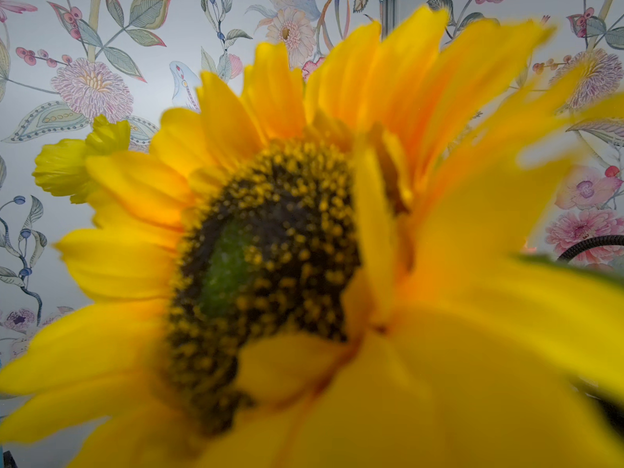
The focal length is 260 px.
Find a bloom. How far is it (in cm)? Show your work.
Pixel: (93, 90)
Edges: (72, 110), (115, 74)
Size in pixels = √((115 − 72)² + (110 − 74)²) = 56 px
True size ≈ 9.0 cm
Distance from the camera = focal length × true size / size in pixels = 260 × 9.0 / 56 = 41.8 cm
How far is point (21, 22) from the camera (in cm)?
38.7
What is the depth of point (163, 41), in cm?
49.5
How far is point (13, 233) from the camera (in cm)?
40.5
